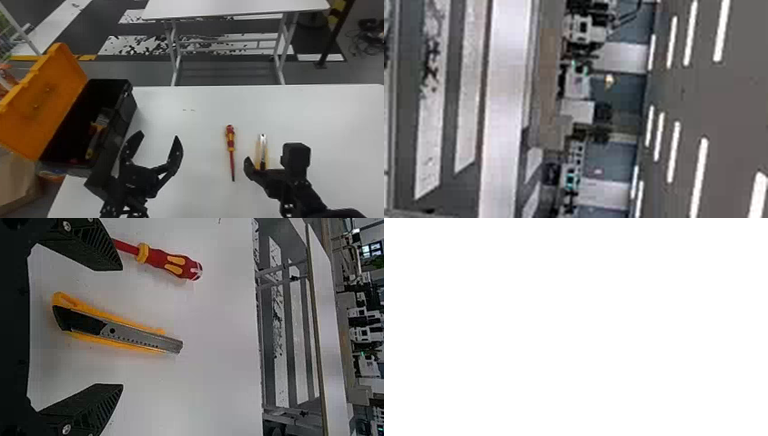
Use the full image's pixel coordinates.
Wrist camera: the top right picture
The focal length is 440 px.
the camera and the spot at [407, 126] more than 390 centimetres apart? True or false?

False

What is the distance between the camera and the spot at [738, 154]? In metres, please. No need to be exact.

Around 5.13 metres

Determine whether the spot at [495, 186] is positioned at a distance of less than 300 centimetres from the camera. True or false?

True

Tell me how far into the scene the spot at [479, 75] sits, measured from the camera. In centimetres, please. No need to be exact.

Around 373 centimetres

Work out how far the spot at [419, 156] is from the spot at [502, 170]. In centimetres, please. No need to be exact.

Around 131 centimetres

